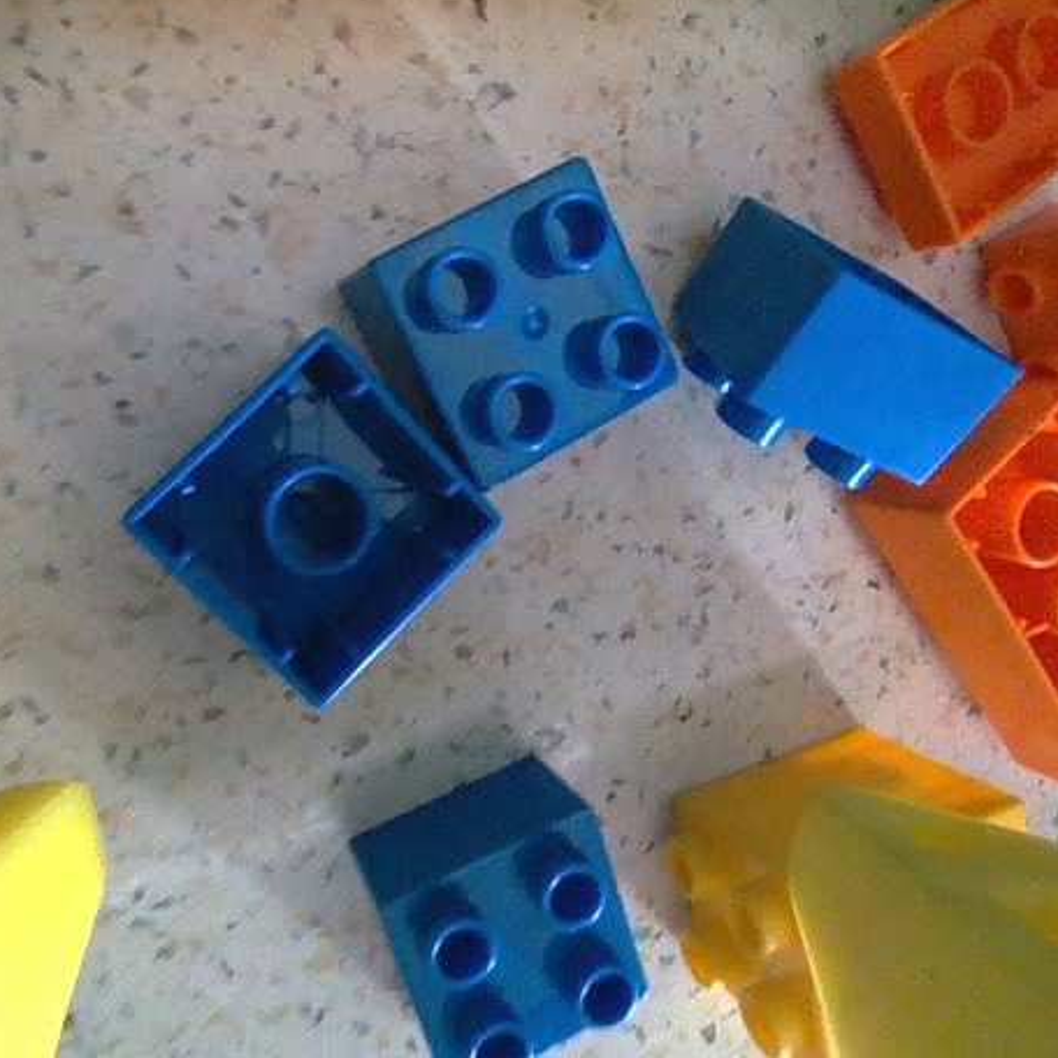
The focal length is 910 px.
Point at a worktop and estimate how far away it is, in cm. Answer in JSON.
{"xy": [38, 293], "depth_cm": 11.3}
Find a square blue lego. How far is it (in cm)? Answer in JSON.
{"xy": [495, 919], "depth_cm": 11.7}
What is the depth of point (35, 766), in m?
0.118
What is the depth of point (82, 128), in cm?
11.2
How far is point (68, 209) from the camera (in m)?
0.113
